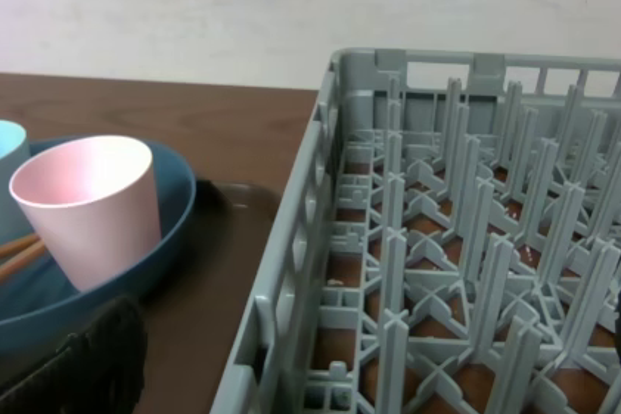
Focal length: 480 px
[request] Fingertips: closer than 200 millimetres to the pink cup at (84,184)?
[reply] No
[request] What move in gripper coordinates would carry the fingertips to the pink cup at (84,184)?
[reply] Left 187 millimetres, down 72 millimetres, forward 202 millimetres
